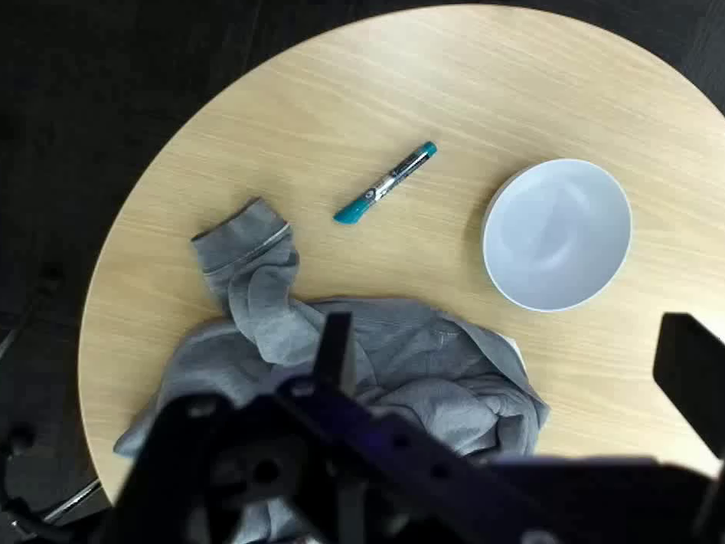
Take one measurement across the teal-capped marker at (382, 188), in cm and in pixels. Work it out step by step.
Physical span ~ 13.1 cm
Endpoints: (340, 222), (435, 146)
Span in the image = sqrt((435 - 340)**2 + (222 - 146)**2) = 122 px
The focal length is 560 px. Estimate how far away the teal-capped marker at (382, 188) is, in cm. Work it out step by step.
Depth = focal length * physical span / span in the image = 560 * 13.1 / 122 = 60.1 cm
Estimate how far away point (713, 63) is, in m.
1.374
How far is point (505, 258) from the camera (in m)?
0.651
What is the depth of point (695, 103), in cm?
63.5
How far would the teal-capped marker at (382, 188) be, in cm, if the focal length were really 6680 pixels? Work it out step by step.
Depth = focal length * physical span / span in the image = 6680 * 13.1 / 122 = 717.3 cm
